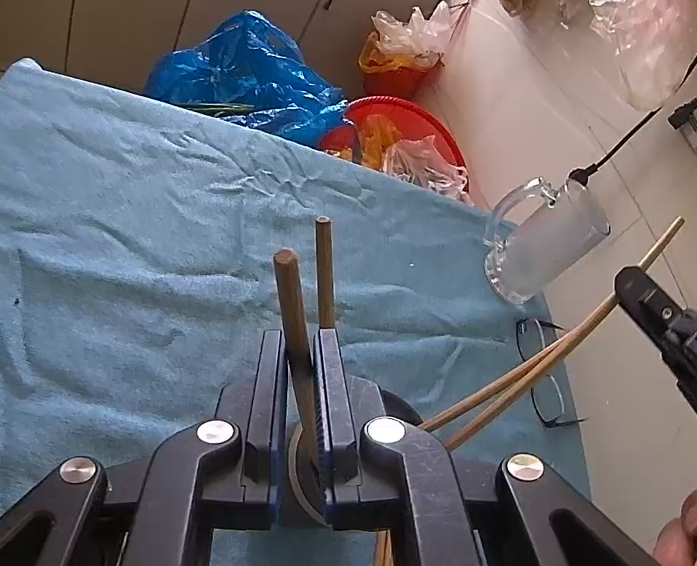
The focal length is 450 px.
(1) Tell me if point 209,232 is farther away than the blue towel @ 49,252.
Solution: Yes
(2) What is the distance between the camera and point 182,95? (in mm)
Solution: 636 mm.
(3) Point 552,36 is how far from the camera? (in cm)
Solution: Around 74.9 cm.
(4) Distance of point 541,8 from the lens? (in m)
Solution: Maybe 0.769 m.
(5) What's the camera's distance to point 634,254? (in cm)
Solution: It's 57.5 cm away.
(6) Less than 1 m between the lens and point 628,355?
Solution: Yes
